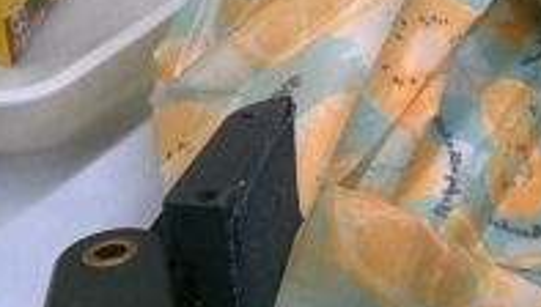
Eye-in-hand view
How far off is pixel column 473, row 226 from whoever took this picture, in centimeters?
23
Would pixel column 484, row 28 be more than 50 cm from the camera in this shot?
no
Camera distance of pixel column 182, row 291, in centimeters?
7
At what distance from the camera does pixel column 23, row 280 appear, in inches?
8
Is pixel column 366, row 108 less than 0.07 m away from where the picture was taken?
no
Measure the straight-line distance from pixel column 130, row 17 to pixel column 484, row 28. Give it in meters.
0.16
